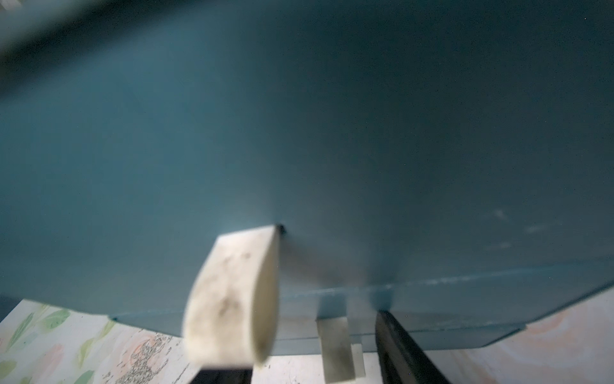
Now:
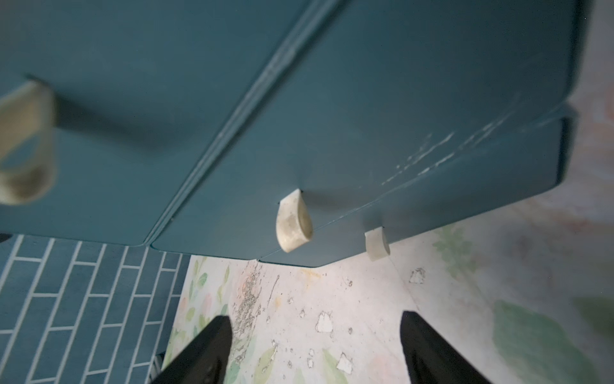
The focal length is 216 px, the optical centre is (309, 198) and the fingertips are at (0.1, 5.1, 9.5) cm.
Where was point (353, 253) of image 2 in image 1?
[309, 352]
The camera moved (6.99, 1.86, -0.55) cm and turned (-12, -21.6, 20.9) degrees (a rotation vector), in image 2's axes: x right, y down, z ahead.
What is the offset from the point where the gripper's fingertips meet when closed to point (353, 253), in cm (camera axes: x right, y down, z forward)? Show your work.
Match in image 1: (309, 352)
Lens distortion: small
With the camera's turn undone = (309, 352) rotated by (12, 21.6, -20.9) degrees = (437, 281)
Parallax in x = 437 - 353 = 84 px
Pixels from centre = 437 - 309 = 128 px
Depth = (focal length · move right - pixels from centre · move ahead) / parallax = (216 · 6.99 - 128 · (-0.55)) / 84 = (1509.84 - (-70.4)) / 84 = 1580.24 / 84 = 18.8 cm
Right of the camera ≈ 3.9 cm
Down from the camera ≈ 4.5 cm
From the fingertips = (right, down, depth) - fingertips = (3.9, 4.5, 18.8) - (0.1, 5.1, 9.5) = (3.8, -0.6, 9.3) cm
Would the fingertips close on that exact spot? no
